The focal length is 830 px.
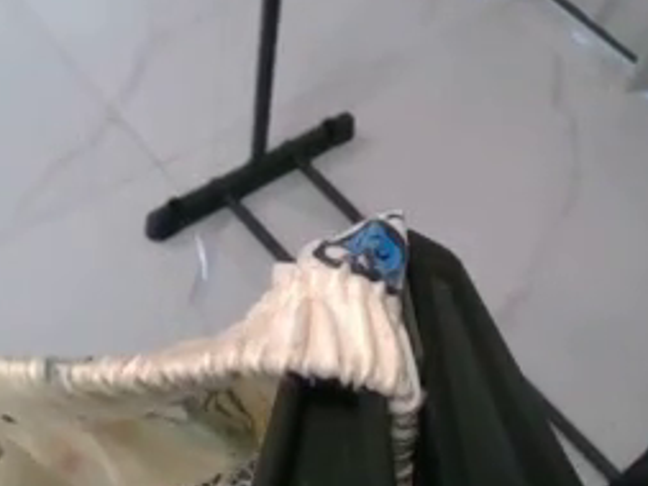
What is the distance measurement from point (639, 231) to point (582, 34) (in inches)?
18.97

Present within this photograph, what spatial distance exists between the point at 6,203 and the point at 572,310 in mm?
887

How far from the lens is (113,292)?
3.929ft

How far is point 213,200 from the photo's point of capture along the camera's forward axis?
1.287 meters

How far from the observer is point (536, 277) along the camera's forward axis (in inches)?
51.94

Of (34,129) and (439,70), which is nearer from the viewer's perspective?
(34,129)

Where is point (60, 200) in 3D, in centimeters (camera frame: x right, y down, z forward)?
(-40.8, -6.4, 128.0)

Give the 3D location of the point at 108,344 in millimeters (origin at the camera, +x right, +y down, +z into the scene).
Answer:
(-299, 141, 1142)

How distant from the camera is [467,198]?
54.92 inches

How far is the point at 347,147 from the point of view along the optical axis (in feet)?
4.678

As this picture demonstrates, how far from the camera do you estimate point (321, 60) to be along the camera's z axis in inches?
60.85

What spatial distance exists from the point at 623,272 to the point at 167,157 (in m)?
0.763

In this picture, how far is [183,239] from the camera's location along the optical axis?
126.9 cm

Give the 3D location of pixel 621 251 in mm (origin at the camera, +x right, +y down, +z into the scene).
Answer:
(487, 16, 1369)

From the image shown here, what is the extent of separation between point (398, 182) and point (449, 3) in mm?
494

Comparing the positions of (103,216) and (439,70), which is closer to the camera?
(103,216)

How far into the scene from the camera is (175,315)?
1189mm

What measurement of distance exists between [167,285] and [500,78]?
2.507 feet

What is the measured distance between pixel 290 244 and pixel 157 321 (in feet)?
0.779

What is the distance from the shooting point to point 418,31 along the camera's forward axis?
1.622 meters
